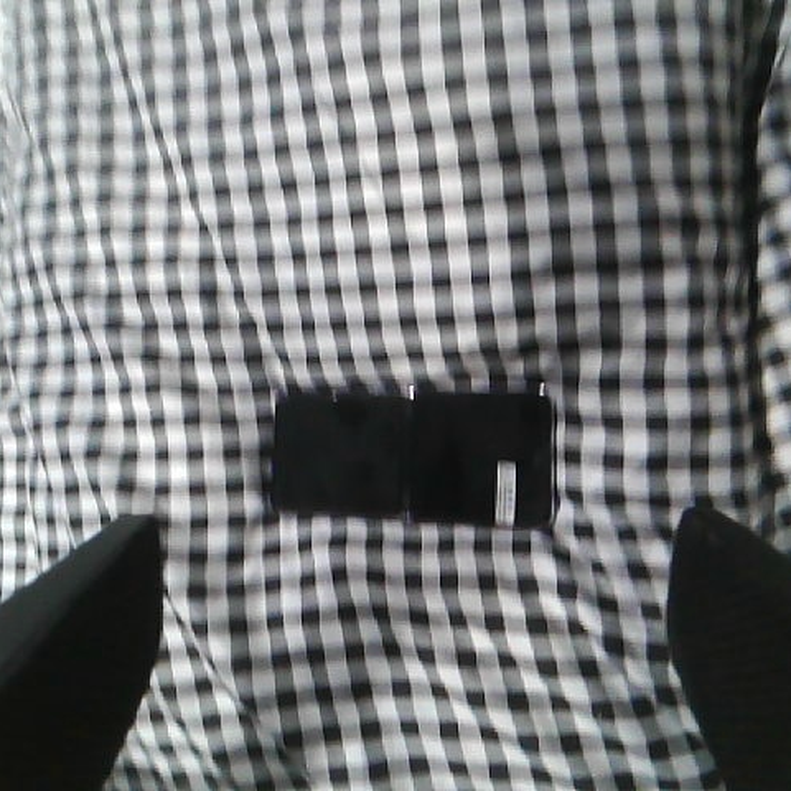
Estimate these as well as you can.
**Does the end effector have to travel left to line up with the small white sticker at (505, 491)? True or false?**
false

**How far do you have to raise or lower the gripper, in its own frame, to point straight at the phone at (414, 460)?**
13.5 centimeters down

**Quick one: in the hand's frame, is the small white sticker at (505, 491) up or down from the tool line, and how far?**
14.1 centimeters down

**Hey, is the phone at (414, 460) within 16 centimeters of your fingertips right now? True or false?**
false

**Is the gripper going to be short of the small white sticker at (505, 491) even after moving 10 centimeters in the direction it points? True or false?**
true

